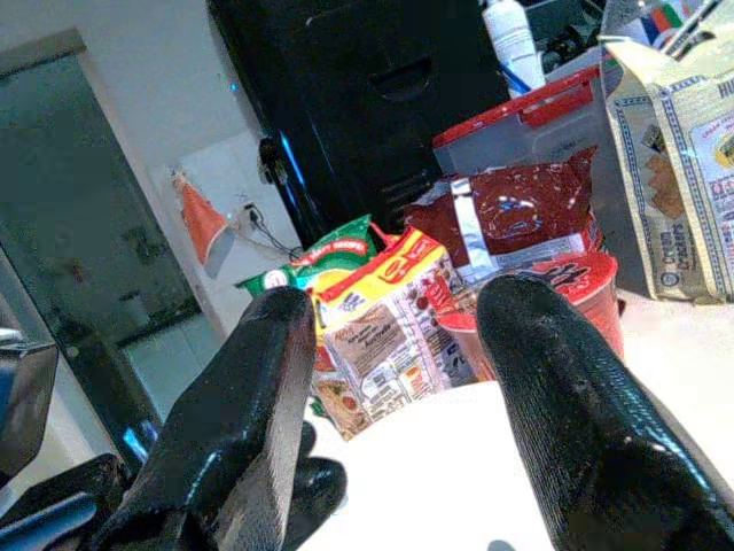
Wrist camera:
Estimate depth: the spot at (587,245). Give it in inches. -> I'd estimate 15.2 in.
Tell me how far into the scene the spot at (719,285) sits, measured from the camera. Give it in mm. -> 361 mm.
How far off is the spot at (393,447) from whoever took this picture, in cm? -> Depth: 27.2 cm.
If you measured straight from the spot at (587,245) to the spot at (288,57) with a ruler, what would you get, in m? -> Looks like 0.360 m.
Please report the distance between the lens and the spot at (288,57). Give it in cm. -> It's 49.7 cm away.
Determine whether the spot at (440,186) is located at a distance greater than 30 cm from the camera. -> yes
